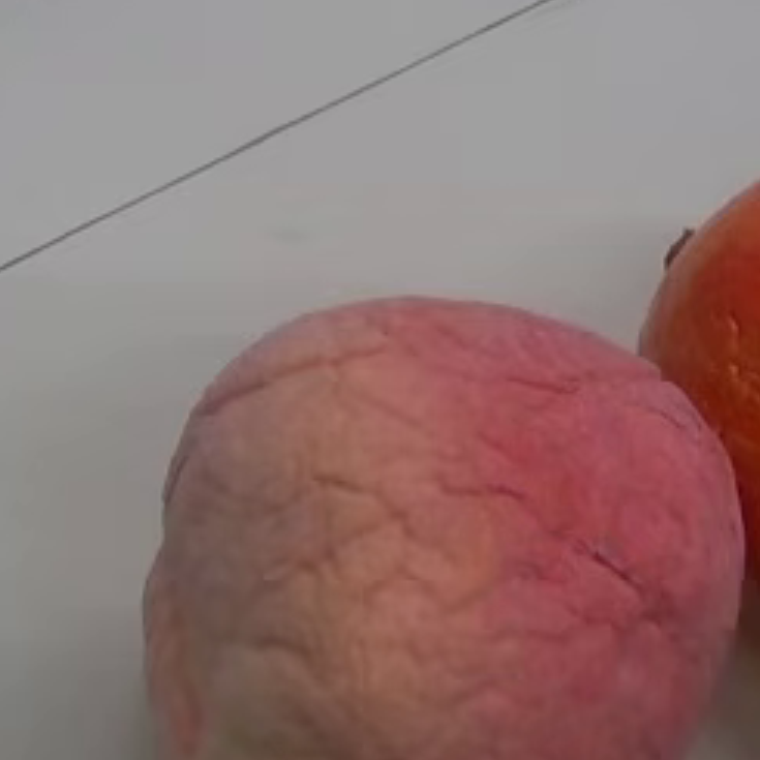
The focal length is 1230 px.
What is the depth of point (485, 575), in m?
0.093
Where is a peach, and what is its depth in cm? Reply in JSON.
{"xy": [432, 612], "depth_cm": 9.2}
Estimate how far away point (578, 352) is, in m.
0.108
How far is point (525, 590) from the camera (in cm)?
9.3
